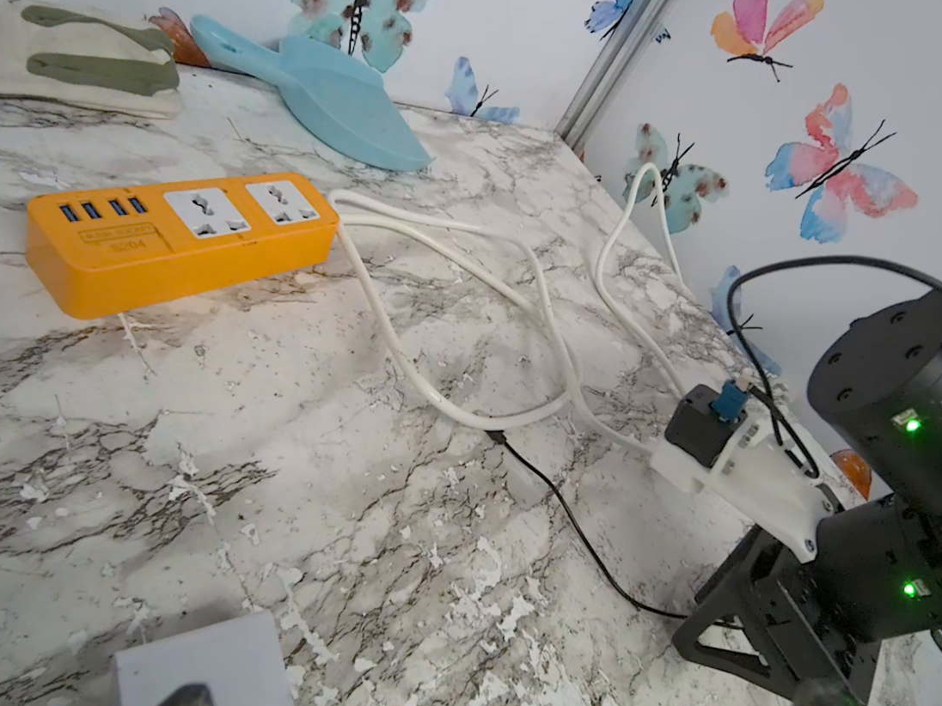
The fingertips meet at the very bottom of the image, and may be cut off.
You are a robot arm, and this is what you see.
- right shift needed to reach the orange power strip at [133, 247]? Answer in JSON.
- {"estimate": false}
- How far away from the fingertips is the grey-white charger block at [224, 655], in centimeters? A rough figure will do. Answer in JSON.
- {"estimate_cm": 15}
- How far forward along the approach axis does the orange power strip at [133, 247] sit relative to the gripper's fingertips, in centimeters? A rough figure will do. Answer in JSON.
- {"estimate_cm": 22}
